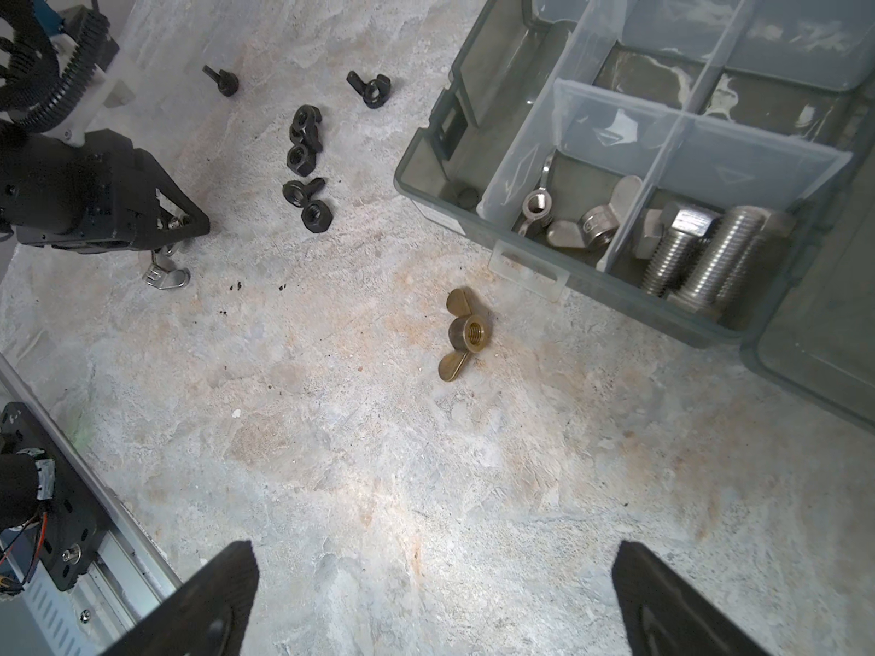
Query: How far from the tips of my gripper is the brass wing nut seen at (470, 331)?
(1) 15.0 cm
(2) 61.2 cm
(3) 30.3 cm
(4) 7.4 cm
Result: (1) 15.0 cm
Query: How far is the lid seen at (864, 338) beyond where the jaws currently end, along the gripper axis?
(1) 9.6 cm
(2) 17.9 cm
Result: (1) 9.6 cm
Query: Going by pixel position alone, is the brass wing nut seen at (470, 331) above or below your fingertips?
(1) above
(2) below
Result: (1) above
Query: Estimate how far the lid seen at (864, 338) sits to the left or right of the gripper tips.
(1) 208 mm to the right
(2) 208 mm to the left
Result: (1) 208 mm to the right
